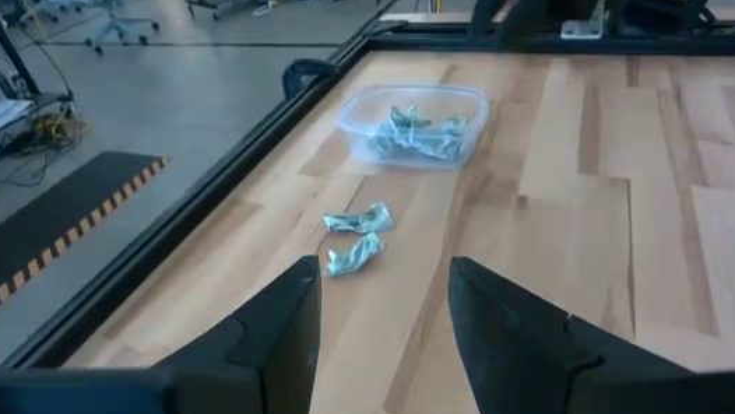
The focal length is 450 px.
Determine whether the point at <109, 295> or the point at <334, 35> is closer to the camera. Answer: the point at <109, 295>
What's the depth of the point at <489, 255> in this frame? A rough figure will do. Answer: 35 centimetres
Could you estimate how much farther the point at <115, 150> is from the camera than the point at <446, 203>? A rough figure will do. Answer: 195 centimetres
Find the distance between the point at <227, 34> and the camera. A rough figure will do. Answer: 363 centimetres
Along the viewing direction, how far away is the point at <218, 390>? A rough figure will do. Answer: 4 centimetres
